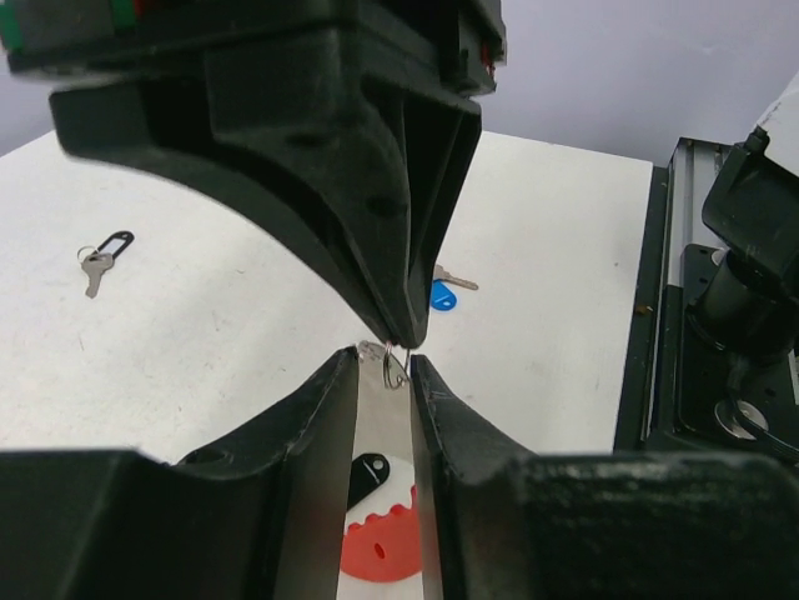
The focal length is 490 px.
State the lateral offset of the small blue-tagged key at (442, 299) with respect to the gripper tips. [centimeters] 3.9 cm to the right.
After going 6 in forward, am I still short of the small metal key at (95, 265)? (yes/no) Yes.
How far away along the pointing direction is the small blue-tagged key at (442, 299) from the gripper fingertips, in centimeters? Approx. 17.3 cm.
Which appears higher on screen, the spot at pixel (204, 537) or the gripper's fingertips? The gripper's fingertips.
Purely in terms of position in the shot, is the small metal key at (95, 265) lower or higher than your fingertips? Higher.
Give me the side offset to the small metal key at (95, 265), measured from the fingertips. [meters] 0.262 m to the left.
